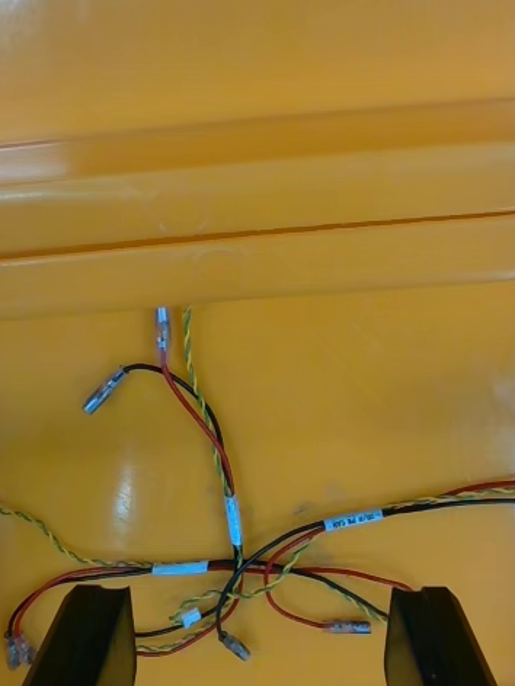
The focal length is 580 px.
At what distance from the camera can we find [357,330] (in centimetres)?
20.1

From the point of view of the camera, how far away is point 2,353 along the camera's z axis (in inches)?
8.33

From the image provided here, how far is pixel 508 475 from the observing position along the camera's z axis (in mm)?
223

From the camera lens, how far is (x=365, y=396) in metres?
0.211

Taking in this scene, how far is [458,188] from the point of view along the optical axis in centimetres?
11.8

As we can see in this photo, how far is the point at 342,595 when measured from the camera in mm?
251

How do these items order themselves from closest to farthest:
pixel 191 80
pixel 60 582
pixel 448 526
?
pixel 191 80 < pixel 448 526 < pixel 60 582

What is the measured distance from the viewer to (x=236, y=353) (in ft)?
0.678

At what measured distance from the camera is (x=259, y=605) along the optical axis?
256mm

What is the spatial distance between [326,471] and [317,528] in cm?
2.8

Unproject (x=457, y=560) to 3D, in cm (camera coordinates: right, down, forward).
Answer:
(8.4, 9.1, 24.1)

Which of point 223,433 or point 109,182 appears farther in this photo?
point 223,433

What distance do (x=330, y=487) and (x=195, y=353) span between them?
77 millimetres

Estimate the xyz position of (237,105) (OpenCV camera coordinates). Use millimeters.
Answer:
(-6, -72, 172)

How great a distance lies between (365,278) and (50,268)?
0.070 m

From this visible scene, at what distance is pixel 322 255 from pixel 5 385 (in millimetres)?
147

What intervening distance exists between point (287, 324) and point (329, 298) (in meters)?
0.017

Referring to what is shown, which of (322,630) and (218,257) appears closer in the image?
(218,257)

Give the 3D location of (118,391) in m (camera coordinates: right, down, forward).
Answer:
(-0.052, 0.018, 0.215)

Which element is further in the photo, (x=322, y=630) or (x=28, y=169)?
(x=322, y=630)

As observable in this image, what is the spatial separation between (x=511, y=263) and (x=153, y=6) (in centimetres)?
12.3

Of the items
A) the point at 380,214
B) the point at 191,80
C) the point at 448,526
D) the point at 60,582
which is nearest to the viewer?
the point at 380,214

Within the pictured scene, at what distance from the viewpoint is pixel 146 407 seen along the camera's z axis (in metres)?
0.217
